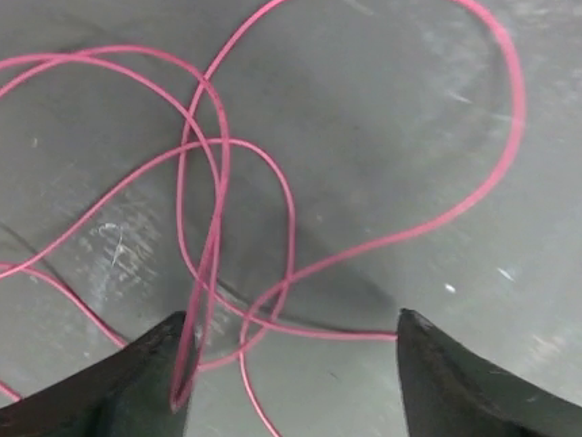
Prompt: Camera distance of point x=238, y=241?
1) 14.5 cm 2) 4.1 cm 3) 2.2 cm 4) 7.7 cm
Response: 1) 14.5 cm

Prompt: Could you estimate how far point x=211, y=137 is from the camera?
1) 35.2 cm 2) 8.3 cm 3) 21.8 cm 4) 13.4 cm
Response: 4) 13.4 cm

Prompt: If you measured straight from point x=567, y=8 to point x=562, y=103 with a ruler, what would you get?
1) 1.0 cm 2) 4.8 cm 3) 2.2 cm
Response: 3) 2.2 cm

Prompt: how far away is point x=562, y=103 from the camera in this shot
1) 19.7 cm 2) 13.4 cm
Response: 2) 13.4 cm

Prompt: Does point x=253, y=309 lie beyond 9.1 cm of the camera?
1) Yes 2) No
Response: 1) Yes

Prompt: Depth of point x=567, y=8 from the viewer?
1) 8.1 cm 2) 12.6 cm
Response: 2) 12.6 cm

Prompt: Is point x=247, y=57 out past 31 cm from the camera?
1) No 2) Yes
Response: 1) No

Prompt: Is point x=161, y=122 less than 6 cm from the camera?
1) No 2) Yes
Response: 1) No

